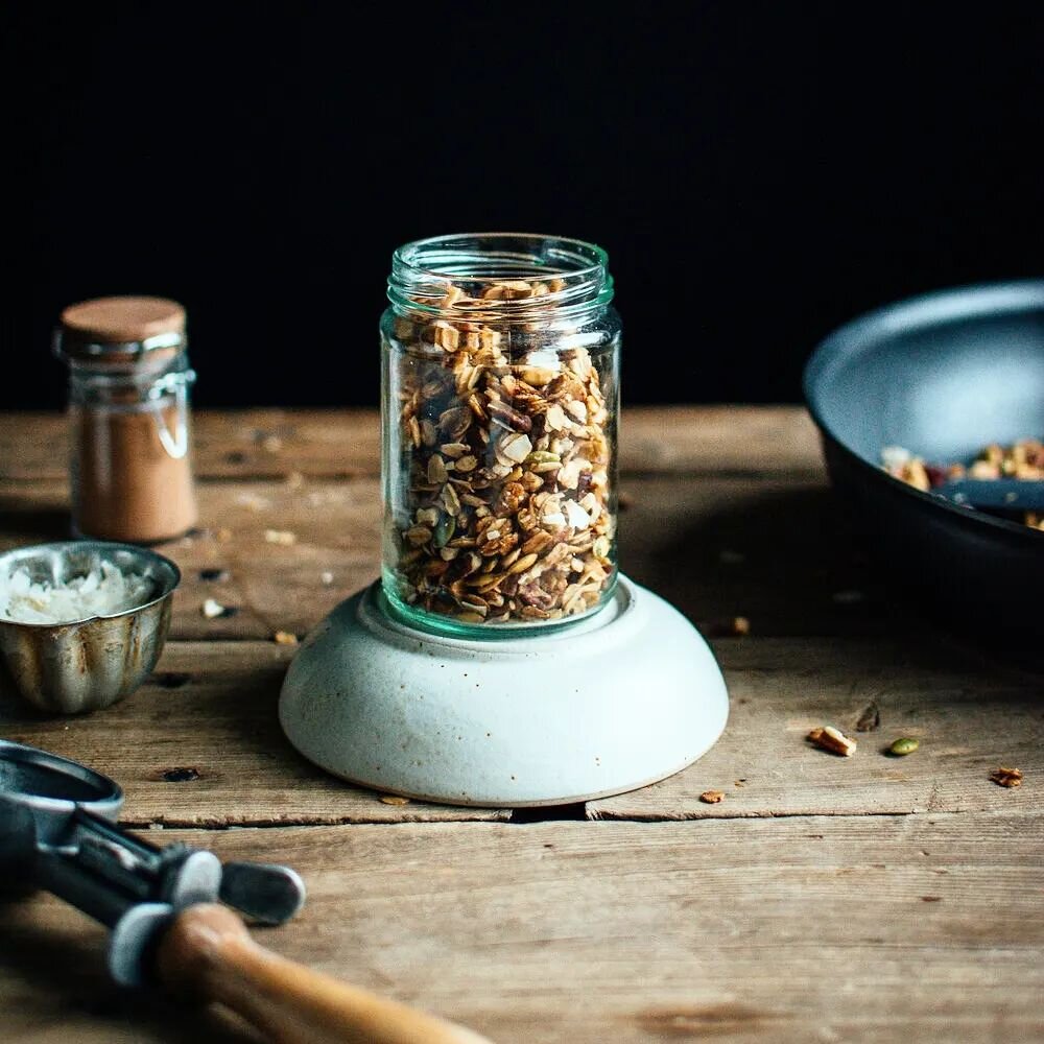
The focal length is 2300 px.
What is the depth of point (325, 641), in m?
0.749
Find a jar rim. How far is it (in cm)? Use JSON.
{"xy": [496, 269], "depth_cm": 77.6}
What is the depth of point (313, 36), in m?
1.151
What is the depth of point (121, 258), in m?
1.208
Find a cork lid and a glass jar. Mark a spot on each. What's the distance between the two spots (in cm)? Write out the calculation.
Cork lid: at (122, 321), depth ≈ 91.4 cm
Glass jar: at (500, 433), depth ≈ 70.9 cm
Difference across the image ≈ 16.1 cm
Depth difference = 91.4 − 70.9 = 20.5 cm
Total distance = √(difference across the image² + depth difference²) = √(16.1² + 20.5²) = 26.1 cm
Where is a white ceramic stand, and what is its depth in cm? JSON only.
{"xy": [504, 703], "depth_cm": 71.0}
